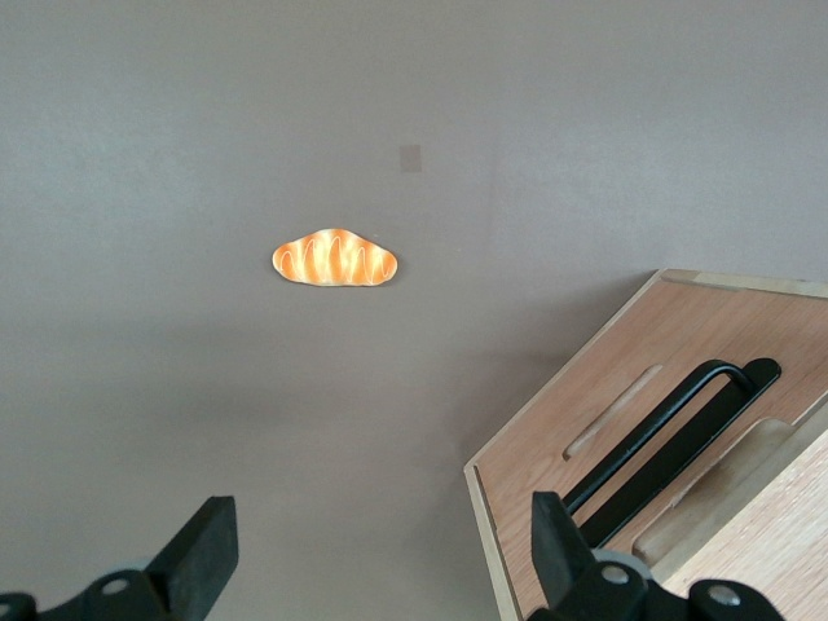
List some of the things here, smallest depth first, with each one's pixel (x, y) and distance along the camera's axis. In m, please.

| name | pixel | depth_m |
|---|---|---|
| wooden box | [748, 510] | 0.284 |
| orange croissant | [335, 256] | 0.552 |

